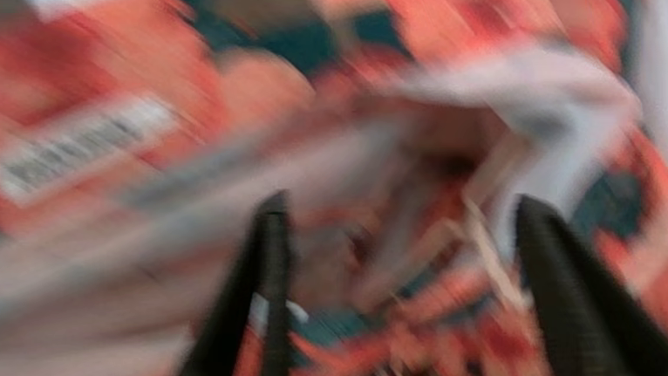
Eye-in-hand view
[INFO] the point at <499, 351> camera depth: 45.3 centimeters
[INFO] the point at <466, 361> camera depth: 47.3 centimeters
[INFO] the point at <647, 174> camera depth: 35.0 centimeters
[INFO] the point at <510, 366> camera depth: 45.0 centimeters
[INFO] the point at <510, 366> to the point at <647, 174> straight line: 19.3 centimeters
